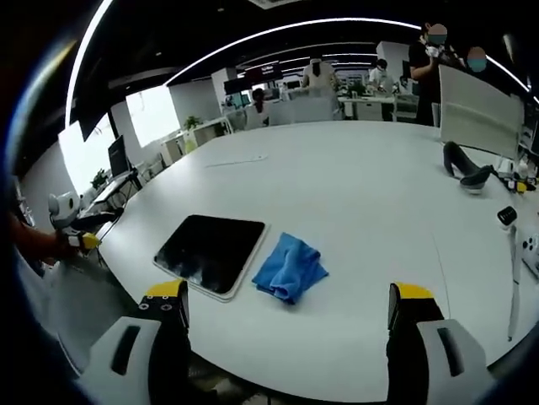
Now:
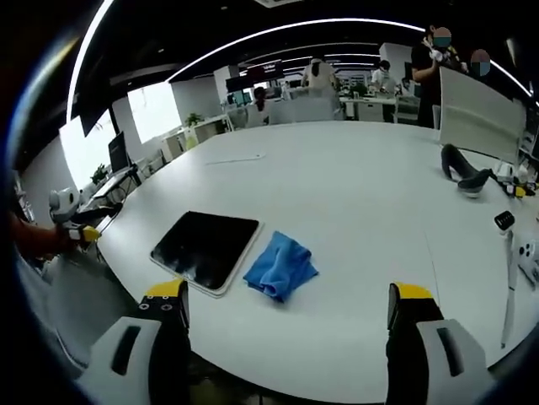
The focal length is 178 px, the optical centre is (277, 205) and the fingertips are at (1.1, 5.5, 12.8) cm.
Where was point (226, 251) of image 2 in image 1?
[232, 253]
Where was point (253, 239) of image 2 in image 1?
[259, 241]
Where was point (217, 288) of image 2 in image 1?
[225, 292]
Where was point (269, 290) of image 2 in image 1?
[280, 293]
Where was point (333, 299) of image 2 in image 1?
[344, 300]
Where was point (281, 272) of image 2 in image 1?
[292, 274]
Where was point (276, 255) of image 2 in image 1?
[285, 256]
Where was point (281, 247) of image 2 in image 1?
[290, 248]
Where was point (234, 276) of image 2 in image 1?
[242, 279]
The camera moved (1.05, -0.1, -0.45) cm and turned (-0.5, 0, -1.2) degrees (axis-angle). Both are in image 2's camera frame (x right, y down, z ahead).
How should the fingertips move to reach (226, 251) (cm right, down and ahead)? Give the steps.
Same point in image 1: (232, 253)
Lens distortion: small
With the camera's turn undone = (232, 253) rotated by (0.5, 0, 1.2) degrees = (231, 250)
Shift in x = 231 − 226 = 5 px, too small to triangulate
Depth by eye ≈ 28.9 cm
Right of the camera ≈ -8.9 cm
Down from the camera ≈ 7.8 cm
Offset = (right, down, depth) − fingertips = (-8.9, 7.8, 28.9) − (1.1, 5.5, 12.8) = (-10.0, 2.3, 16.1) cm
If I closed now, would that point be between the fingertips? no
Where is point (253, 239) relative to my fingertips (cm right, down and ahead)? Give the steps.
Same point in image 1: (259, 241)
Lens distortion: small
With the camera's turn undone = (259, 241) rotated by (0.5, 0, 1.2) degrees = (258, 239)
Shift in x = 258 − 253 = 5 px, too small to triangulate
Depth by eye ≈ 30.2 cm
Right of the camera ≈ -4.3 cm
Down from the camera ≈ 5.9 cm
Offset = (right, down, depth) − fingertips = (-4.3, 5.9, 30.2) − (1.1, 5.5, 12.8) = (-5.4, 0.4, 17.4) cm
If I closed now, would that point be between the fingertips? no
